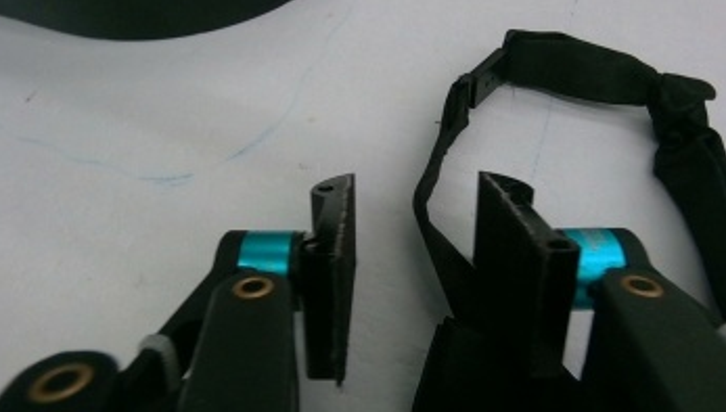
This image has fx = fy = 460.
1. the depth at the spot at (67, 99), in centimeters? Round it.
14 centimeters.
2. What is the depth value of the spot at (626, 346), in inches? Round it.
2 inches.
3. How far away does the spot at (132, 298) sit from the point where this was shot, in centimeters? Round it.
11 centimeters.
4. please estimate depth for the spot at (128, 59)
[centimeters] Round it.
14 centimeters.
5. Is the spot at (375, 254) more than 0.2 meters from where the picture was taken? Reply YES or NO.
NO.
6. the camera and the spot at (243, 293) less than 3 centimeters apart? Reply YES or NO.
NO.
